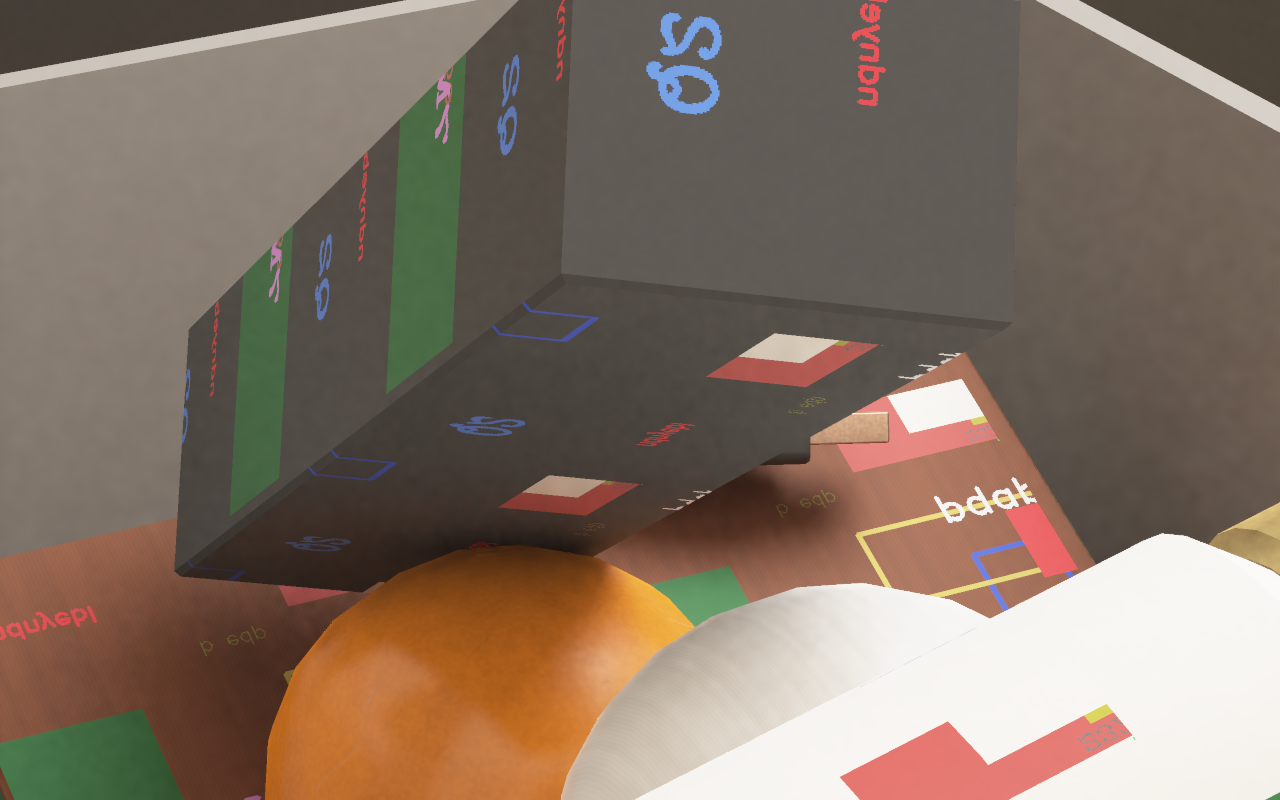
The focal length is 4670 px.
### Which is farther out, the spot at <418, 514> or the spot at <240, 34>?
The spot at <240, 34>

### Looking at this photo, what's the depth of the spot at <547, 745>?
22 inches

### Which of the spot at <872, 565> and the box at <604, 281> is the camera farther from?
The spot at <872, 565>

